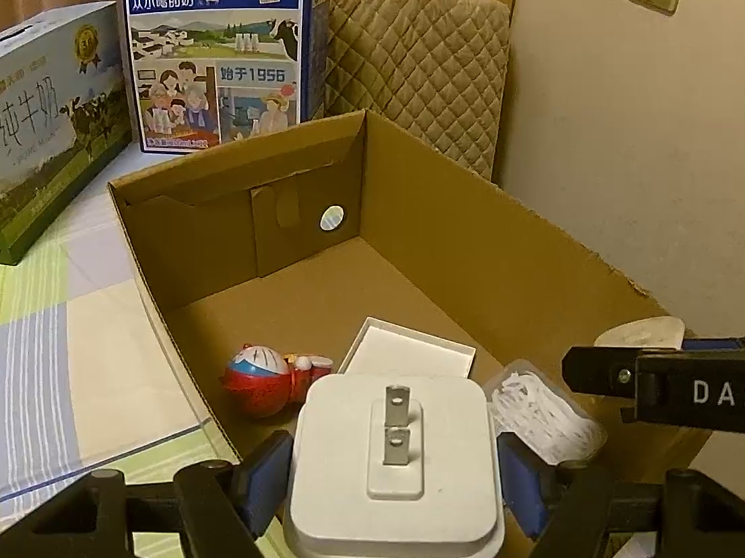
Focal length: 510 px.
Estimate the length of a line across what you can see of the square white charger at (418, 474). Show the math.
True size: about 5.3 cm
Endpoints: (292, 474), (498, 474)
Size in pixels = 498 - 292 = 206 px
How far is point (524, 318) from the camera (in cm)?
33.6
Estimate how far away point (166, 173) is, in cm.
30.3
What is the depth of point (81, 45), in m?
0.414
